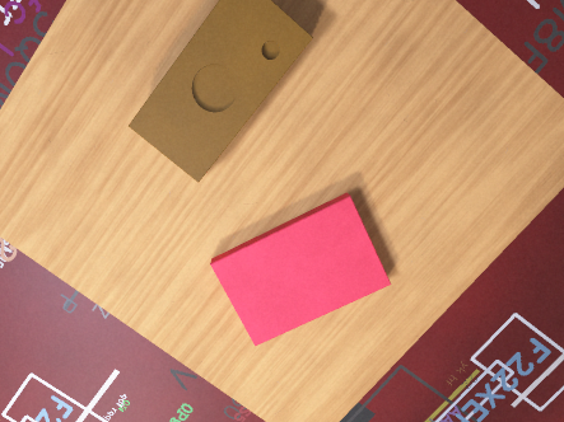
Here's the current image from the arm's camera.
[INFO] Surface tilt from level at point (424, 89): 0°
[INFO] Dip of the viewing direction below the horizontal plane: 79°
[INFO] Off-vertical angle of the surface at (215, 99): 90°
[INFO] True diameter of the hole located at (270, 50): 1.3 cm
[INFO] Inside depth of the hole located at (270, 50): 0.5 cm
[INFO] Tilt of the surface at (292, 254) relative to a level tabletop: 0°
